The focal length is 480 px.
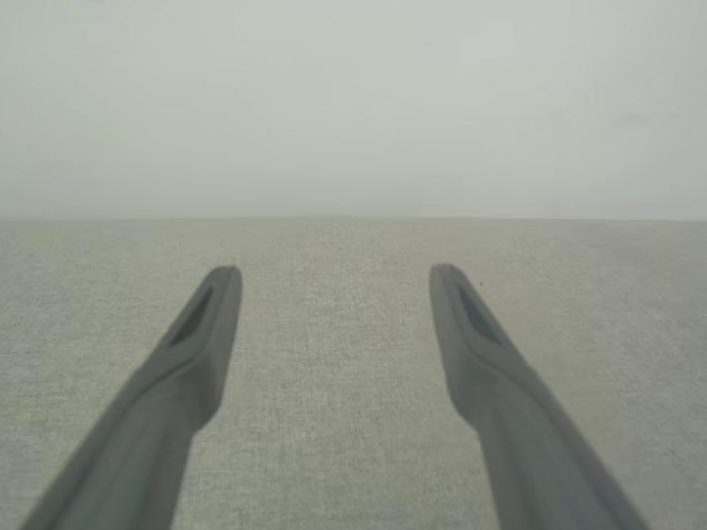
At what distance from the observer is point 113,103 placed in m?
0.513

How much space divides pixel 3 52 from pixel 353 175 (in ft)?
1.292

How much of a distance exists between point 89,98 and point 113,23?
84 millimetres

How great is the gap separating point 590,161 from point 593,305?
37.3cm

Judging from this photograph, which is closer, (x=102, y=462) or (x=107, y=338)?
(x=102, y=462)

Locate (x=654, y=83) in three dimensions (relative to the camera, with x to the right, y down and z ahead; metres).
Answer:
(0.379, -0.229, 0.591)

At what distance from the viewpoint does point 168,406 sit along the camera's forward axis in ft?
0.235

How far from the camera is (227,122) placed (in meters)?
0.542

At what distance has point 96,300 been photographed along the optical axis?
306mm

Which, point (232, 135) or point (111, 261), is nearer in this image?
point (111, 261)

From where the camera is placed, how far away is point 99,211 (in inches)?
22.69

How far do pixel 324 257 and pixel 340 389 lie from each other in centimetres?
13.6

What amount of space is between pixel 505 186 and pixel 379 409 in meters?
0.468

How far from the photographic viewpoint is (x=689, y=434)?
0.248 m

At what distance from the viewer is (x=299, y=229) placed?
1.366ft

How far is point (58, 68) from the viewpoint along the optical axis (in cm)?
48.8

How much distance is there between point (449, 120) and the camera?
1.896 feet

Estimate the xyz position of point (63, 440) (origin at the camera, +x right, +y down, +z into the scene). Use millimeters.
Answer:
(-131, 79, 217)

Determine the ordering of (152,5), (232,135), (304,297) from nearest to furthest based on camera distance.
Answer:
(304,297), (152,5), (232,135)

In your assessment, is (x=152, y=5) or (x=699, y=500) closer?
(x=699, y=500)

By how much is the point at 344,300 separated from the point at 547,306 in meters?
0.140

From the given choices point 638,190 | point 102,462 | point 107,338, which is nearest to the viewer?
point 102,462

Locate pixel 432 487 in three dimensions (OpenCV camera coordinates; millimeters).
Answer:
(34, 97, 213)
